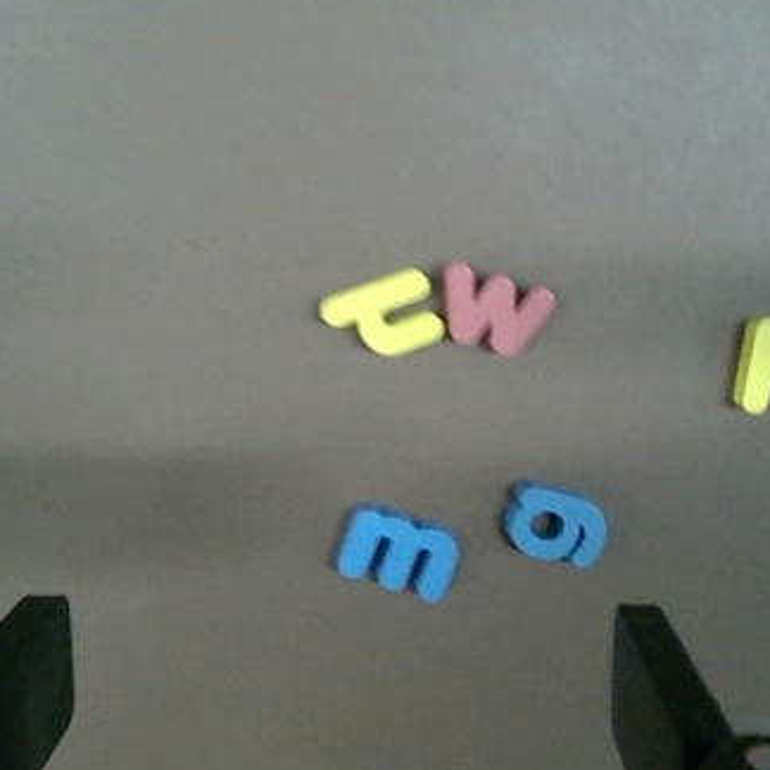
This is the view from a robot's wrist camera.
What's the sideways correction so the jaws line up with the small blue letter located at (x=390, y=545)? Right by 0.007 metres
Which side would I find the blue foam letter located at (x=576, y=538) on relative to my fingers, left or right? Right
how far ahead along the gripper direction is the small blue letter located at (x=390, y=545) 0.134 metres
